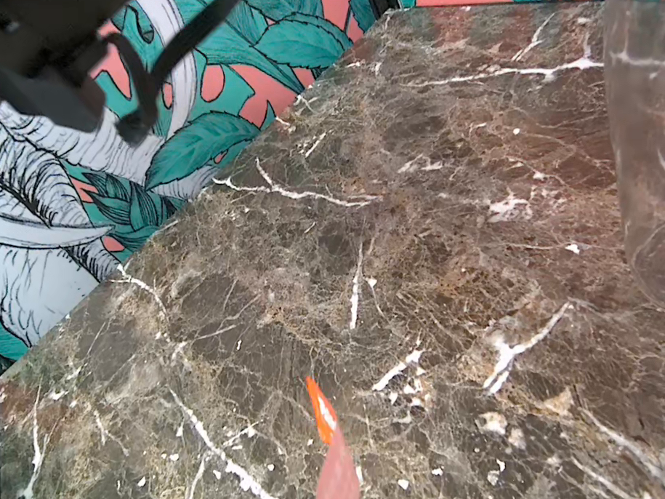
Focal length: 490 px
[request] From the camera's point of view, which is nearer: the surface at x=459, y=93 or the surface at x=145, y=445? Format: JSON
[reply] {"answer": "surface at x=145, y=445"}
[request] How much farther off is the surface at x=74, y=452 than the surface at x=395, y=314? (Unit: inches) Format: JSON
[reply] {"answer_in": 2.5}
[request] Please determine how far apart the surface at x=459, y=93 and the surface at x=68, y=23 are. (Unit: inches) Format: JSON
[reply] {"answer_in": 17.6}
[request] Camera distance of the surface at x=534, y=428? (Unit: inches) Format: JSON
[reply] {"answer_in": 10.3}
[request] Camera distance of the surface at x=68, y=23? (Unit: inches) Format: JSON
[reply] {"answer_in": 4.1}
